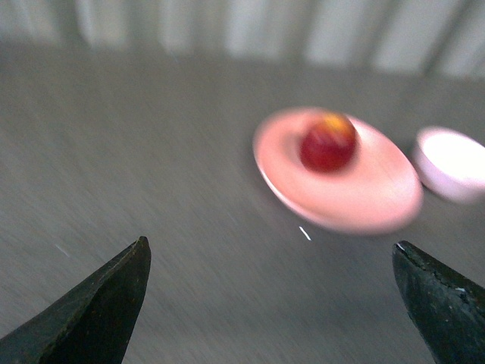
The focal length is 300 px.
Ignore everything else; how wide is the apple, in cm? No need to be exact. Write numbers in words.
Seven centimetres
